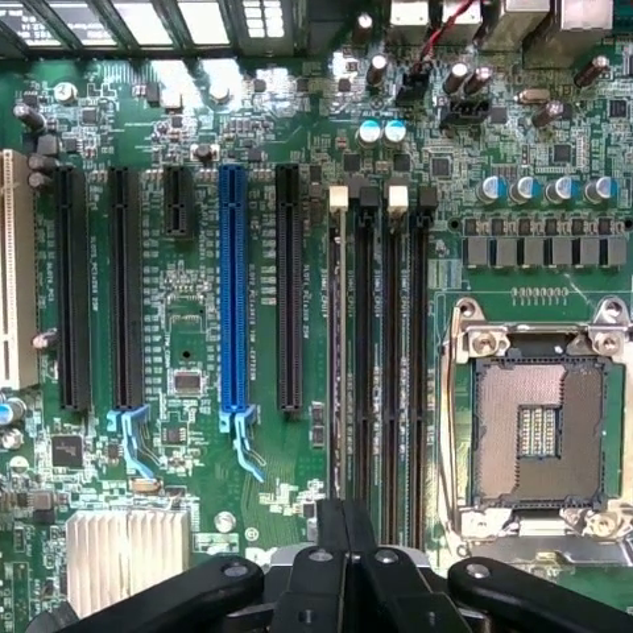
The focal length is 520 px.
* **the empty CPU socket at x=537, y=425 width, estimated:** 0.048 meters
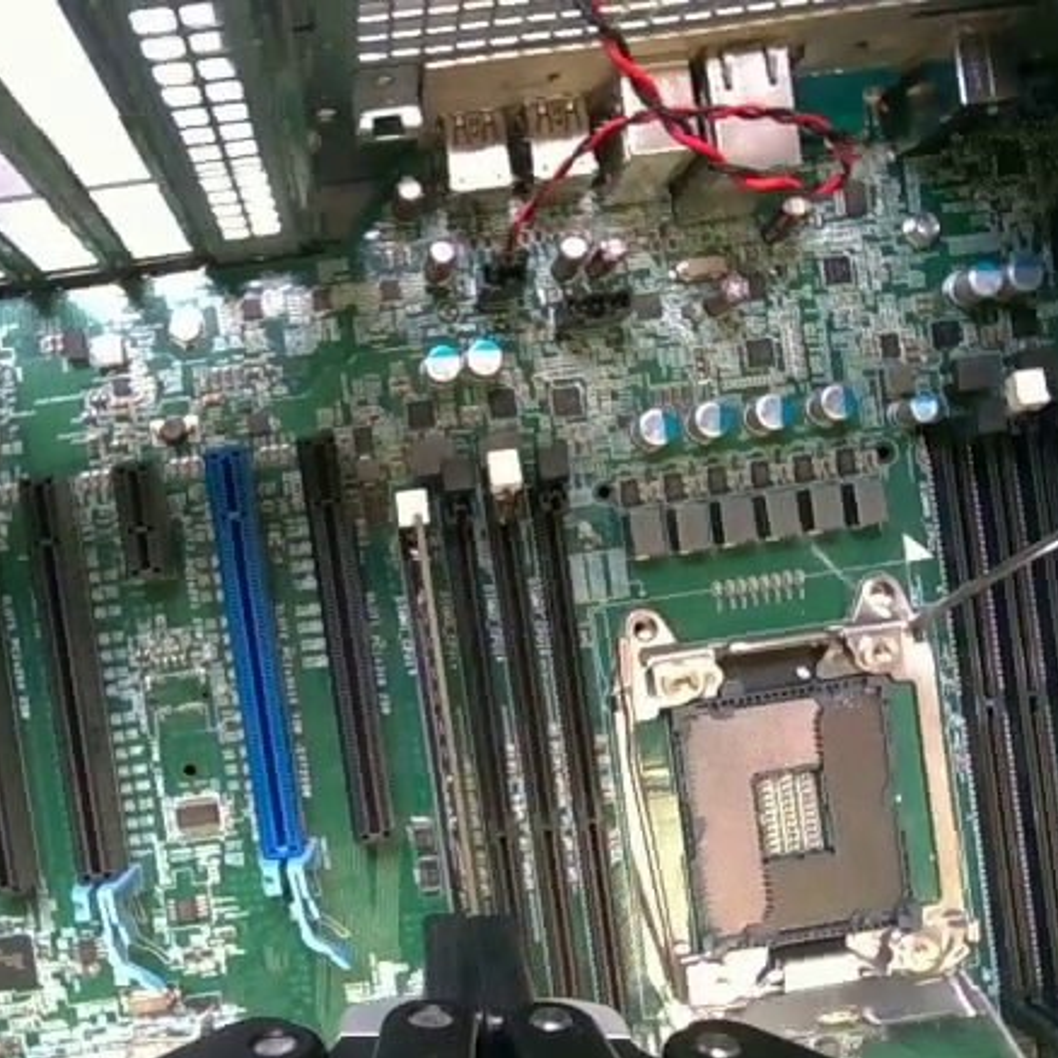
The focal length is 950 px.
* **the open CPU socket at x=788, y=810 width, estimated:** 0.078 meters
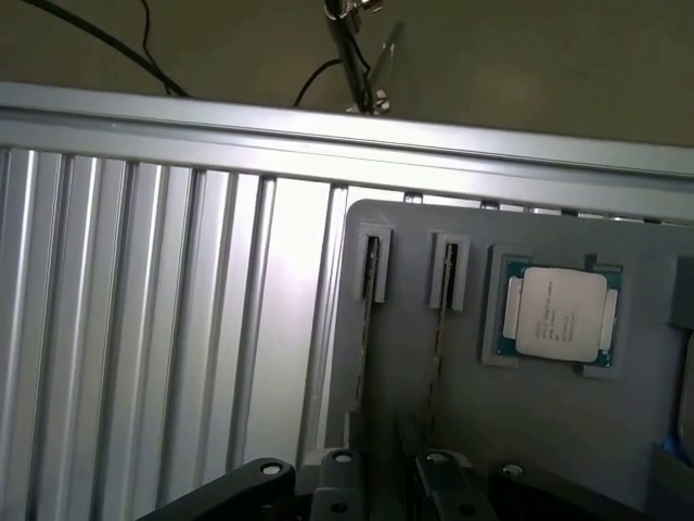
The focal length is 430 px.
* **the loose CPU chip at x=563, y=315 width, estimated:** 0.051 meters
